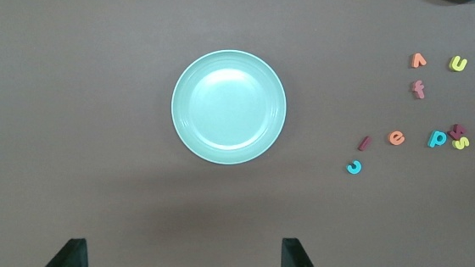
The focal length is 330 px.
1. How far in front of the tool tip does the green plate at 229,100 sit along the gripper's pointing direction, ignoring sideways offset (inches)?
16.8 in
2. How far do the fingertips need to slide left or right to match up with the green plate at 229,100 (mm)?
right: 51 mm
